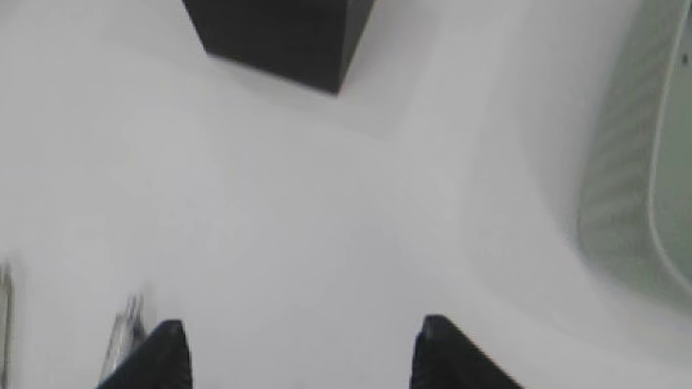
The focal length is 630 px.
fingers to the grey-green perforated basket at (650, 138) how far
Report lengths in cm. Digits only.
16.1

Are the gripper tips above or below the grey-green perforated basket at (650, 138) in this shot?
below

